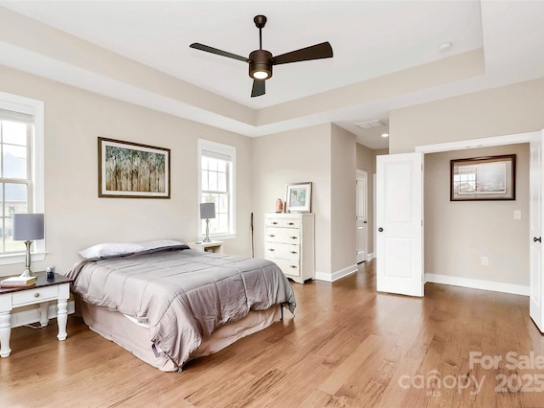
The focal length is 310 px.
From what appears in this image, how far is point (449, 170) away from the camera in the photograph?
4873 mm

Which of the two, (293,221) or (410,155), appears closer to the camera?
(410,155)

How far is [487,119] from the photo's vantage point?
393cm

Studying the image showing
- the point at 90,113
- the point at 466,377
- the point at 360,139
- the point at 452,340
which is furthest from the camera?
the point at 360,139

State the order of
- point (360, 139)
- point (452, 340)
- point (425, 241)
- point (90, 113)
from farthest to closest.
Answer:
point (360, 139)
point (425, 241)
point (90, 113)
point (452, 340)

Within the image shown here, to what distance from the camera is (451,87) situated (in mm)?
3805

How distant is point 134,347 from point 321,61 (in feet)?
11.8

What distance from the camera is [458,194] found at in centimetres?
478

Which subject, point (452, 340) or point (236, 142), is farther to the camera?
point (236, 142)

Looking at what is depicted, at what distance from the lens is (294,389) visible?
2118 millimetres

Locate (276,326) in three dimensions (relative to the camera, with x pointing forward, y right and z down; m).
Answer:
(3.22, 0.04, 1.27)

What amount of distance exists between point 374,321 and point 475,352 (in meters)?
0.95

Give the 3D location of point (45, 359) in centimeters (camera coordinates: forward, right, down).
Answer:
(245, -185, 127)

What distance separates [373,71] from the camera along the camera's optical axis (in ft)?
13.1

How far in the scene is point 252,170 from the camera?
20.3 feet

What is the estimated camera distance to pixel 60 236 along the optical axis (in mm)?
3418

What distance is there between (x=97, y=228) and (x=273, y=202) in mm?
3055

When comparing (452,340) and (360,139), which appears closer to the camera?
(452,340)

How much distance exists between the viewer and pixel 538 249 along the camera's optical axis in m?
3.16

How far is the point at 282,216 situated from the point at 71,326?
3.24 metres

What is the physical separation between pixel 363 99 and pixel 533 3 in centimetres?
204

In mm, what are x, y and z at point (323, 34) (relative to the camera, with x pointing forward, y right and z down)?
(3145, 516, -1714)

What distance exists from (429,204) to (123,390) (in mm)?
4765
